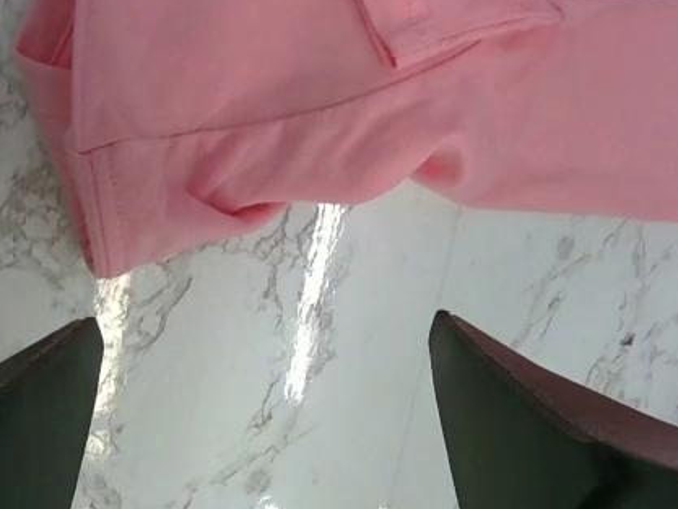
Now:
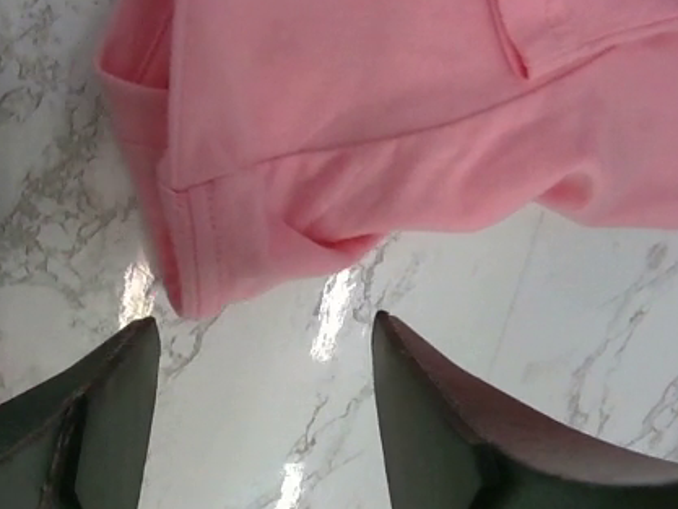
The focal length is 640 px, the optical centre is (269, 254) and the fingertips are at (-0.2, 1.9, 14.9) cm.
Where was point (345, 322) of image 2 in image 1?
[290, 304]
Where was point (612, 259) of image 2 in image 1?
[525, 250]
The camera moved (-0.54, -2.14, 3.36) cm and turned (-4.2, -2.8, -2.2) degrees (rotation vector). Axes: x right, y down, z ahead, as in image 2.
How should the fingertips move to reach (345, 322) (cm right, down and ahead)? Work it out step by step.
Same point in image 1: (290, 304)
Lens distortion: small
Corrected for the turn = (290, 304) rotated by (4.2, 2.8, 2.2) degrees = (320, 258)
Shift in y = 258 - 322 = -64 px
Pixels from centre = 258 - 254 = 4 px
Depth = (focal length * move down - pixels from centre * move ahead) / shift = (640 * (-2.14) - 4 * 3.36) / (-64) = (-1369.6 - 13.44) / (-64) = -1383.04 / (-64) = 21.6 cm
Right of the camera = (x - centre x) * depth / focal length = (345 - 269) * 21.6 / 640 = 2.6 cm
Down from the camera = (y - centre y) * depth / focal length = (322 - 254) * 21.6 / 640 = 2.3 cm
From the fingertips = (right, down, depth) - fingertips = (2.6, 2.3, 21.6) - (-0.2, 1.9, 14.9) = (2.8, 0.4, 6.7) cm
Between the fingers? no
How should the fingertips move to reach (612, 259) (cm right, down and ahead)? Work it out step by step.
Same point in image 1: (525, 250)
Lens distortion: small
Corrected for the turn = (525, 250) rotated by (4.2, 2.8, 2.2) degrees = (564, 213)
Shift in x = 564 - 612 = -48 px
Pixels from centre = 564 - 269 = 295 px
Depth = (focal length * move right - pixels from centre * move ahead) / shift = (640 * (-0.54) - 295 * 3.36) / (-48) = (-345.6 - 991.2) / (-48) = -1336.8 / (-48) = 27.8 cm
Right of the camera = (x - centre x) * depth / focal length = (612 - 269) * 27.8 / 640 = 14.9 cm
Down from the camera = (y - centre y) * depth / focal length = (259 - 254) * 27.8 / 640 = 0.2 cm
From the fingertips = (right, down, depth) - fingertips = (14.9, 0.2, 27.8) - (-0.2, 1.9, 14.9) = (15.1, -1.7, 12.9) cm
Between the fingers? no
